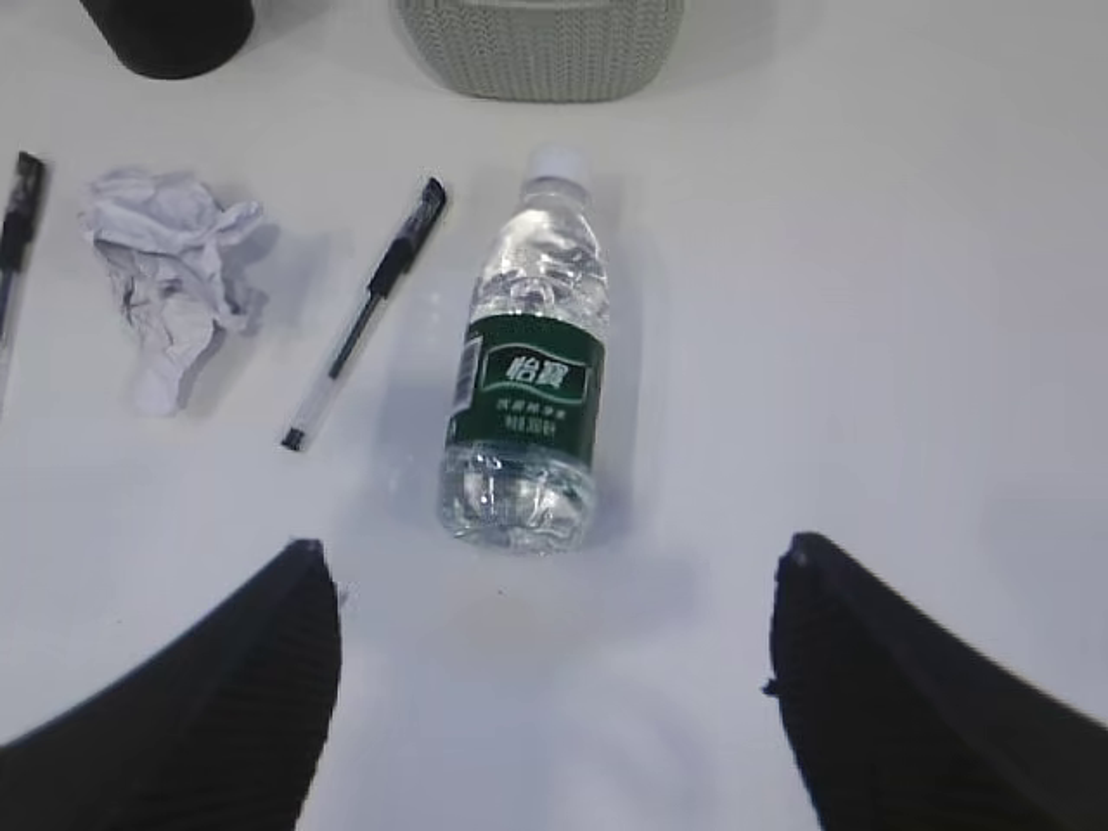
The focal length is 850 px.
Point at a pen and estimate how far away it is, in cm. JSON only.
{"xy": [364, 314], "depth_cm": 39.9}
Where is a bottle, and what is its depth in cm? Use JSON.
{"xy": [528, 388], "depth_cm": 32.4}
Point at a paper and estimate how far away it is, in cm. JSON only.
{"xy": [170, 277], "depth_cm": 36.5}
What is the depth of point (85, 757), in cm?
6.9
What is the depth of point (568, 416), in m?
0.33
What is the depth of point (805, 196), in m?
0.42
